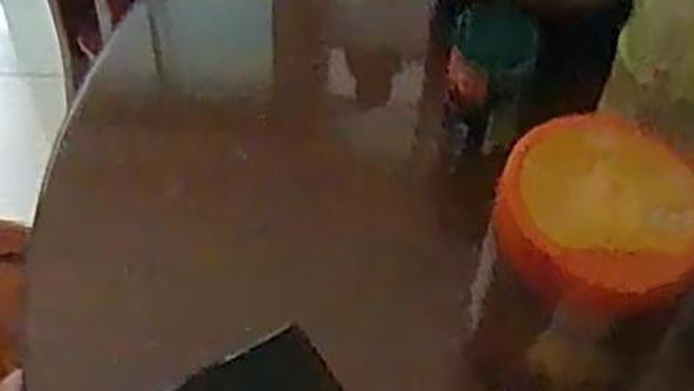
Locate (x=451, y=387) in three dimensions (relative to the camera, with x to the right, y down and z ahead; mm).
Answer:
(72, 133, 683)

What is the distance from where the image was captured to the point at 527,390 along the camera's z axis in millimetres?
667

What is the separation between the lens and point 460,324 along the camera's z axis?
71.7 centimetres

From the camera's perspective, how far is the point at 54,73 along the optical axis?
6.983 feet

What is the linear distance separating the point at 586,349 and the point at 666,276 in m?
0.104

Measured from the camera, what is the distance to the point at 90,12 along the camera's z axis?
4.840ft

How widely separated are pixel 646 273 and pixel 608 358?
0.342 feet

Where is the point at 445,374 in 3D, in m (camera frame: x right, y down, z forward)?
(0.068, 0.125, 0.686)

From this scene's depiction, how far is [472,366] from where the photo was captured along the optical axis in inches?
26.70

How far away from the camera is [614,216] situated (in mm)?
581

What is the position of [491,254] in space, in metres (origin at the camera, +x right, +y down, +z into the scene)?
(0.096, 0.038, 0.652)

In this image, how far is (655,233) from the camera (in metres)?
0.572

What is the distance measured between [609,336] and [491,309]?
77 millimetres

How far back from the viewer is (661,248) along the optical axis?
0.567m

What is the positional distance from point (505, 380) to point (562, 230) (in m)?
0.136

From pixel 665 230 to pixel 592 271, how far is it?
0.170 ft

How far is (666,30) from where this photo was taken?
646 mm
